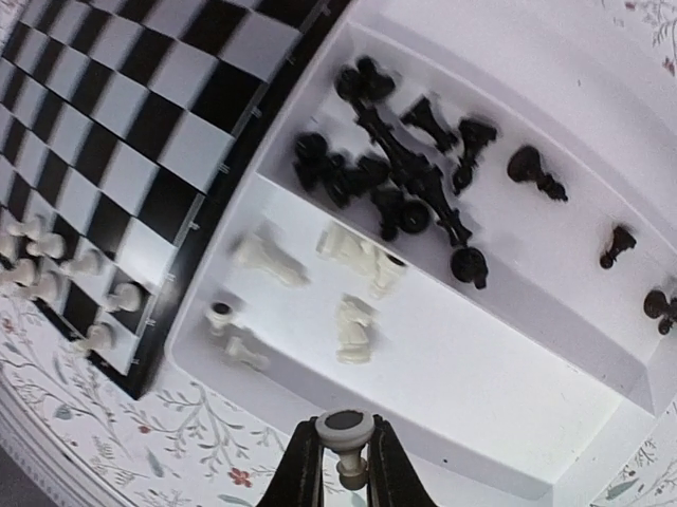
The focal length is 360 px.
proximity winner the tiny white plastic pawn at (346, 426) vs the spot at (588, 247)	tiny white plastic pawn at (346, 426)
Euclidean distance the tiny white plastic pawn at (346, 426) to the white two-compartment tray at (497, 417) (m)	0.143
the spot at (616, 181)–the spot at (68, 281) distance (m)	0.338
the white two-compartment tray at (497, 417) camera distance (m)	0.183
